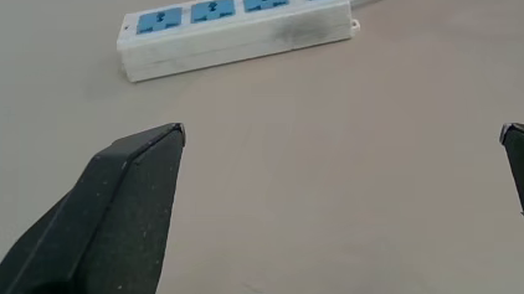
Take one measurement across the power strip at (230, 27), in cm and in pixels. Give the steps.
Physical size: about 16.5 cm
Endpoints: (118, 50), (349, 3)
Size in pixels = sqrt((349 - 118)^2 + (50 - 3)^2) = 236 px
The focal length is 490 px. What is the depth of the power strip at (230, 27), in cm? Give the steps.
Depth = focal length * physical size / size in pixels = 490 * 16.5 / 236 = 34.3 cm
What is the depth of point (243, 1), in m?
0.365
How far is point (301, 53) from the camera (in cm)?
35.4
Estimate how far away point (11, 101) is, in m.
0.357
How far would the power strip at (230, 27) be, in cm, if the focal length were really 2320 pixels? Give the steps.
Depth = focal length * physical size / size in pixels = 2320 * 16.5 / 236 = 162.2 cm
